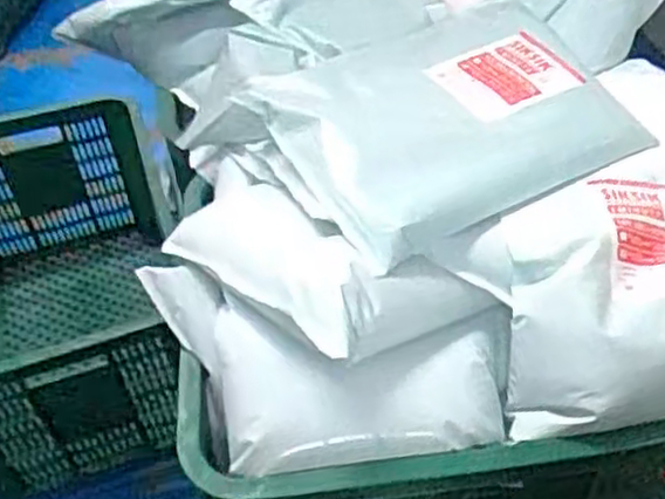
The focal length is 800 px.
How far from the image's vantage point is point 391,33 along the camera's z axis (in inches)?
30.79

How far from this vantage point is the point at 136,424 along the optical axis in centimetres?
118.9

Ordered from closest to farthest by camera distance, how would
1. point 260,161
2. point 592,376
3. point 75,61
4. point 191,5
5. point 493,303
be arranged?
point 592,376 → point 493,303 → point 260,161 → point 191,5 → point 75,61

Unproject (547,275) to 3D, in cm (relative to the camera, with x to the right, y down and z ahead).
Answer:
(16.7, 2.0, 60.5)

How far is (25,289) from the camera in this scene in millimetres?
1493

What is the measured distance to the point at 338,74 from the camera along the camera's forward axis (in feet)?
2.405

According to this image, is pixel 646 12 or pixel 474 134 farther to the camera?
pixel 646 12

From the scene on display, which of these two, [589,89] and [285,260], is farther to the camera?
[589,89]

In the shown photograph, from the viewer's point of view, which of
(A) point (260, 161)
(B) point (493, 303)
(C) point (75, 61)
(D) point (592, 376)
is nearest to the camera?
(D) point (592, 376)

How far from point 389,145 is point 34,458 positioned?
2.482 ft

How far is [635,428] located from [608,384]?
0.045 metres

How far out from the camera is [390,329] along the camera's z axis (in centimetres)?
60.3

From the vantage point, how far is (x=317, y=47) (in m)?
0.767

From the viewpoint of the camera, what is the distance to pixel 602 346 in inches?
22.74

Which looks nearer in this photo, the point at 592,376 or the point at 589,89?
the point at 592,376

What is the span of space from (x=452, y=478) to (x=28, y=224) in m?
1.070

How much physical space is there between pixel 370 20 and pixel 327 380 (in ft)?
1.252

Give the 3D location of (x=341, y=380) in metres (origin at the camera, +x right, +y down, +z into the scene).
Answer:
(0.008, 0.097, 0.602)

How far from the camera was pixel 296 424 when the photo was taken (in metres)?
0.598

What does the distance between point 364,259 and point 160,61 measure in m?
0.400

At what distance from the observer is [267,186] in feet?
2.330

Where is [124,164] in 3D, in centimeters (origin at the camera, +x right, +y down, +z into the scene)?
(-34.8, -14.6, 141.3)

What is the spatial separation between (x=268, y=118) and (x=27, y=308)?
0.952m
